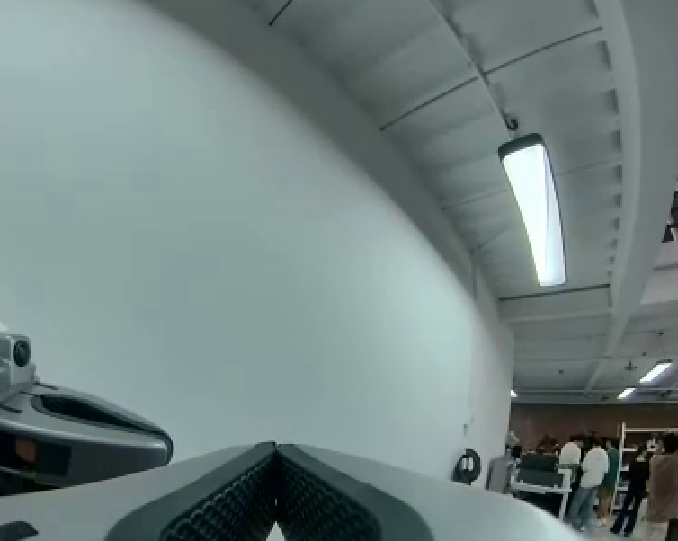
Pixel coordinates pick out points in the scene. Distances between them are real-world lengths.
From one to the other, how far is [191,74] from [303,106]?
1.378 feet

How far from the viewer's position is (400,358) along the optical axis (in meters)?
1.069

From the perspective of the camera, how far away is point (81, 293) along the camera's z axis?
13.48 inches

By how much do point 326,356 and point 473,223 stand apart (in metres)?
1.640

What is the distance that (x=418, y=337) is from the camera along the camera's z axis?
1.217 metres

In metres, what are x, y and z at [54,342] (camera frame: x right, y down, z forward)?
(-0.468, 0.107, 0.288)

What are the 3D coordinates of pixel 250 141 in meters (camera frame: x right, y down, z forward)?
(-0.234, -0.374, 0.718)

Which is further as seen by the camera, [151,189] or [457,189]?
[457,189]

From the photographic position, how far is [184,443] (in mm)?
414

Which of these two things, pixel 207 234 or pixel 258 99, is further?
pixel 258 99

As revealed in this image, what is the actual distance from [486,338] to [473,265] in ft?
2.051

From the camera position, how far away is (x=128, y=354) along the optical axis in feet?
1.252

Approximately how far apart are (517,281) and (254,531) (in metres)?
2.944

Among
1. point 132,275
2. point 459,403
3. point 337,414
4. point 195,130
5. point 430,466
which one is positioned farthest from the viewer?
point 459,403

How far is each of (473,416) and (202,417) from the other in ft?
6.509

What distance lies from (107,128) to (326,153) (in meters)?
0.704

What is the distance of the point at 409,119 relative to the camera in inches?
52.84

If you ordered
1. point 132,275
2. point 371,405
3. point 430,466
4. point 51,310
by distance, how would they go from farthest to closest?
point 430,466
point 371,405
point 132,275
point 51,310

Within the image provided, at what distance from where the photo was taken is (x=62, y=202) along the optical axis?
0.340m

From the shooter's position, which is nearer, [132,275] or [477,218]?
[132,275]

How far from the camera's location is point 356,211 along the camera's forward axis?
103.3cm

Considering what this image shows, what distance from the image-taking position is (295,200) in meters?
0.798

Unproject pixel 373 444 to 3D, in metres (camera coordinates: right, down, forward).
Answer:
(0.145, 0.610, 0.859)
